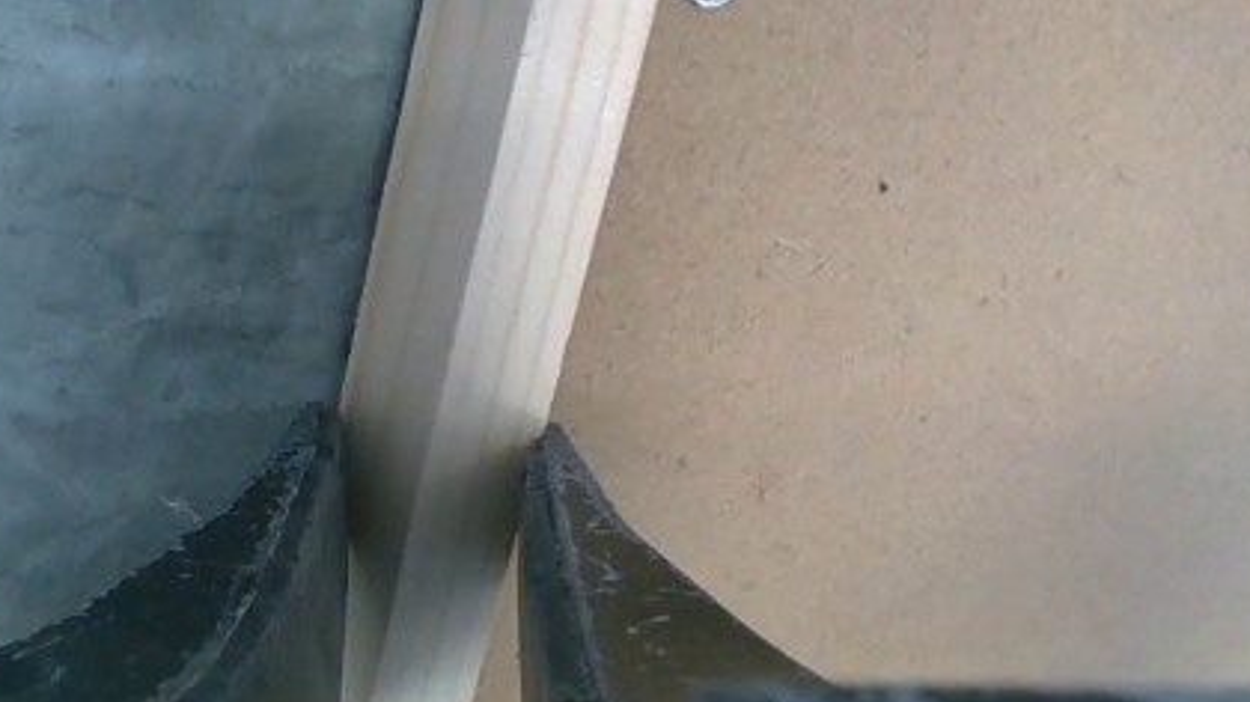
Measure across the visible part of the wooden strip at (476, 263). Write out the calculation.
Physical size ≈ 2.3 cm
Edge pixels: (377, 238), (579, 289)
Apparent size = √((579 - 377)² + (289 - 238)²) = 208 px
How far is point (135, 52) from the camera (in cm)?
12.6
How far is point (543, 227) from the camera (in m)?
0.14
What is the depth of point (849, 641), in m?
0.23
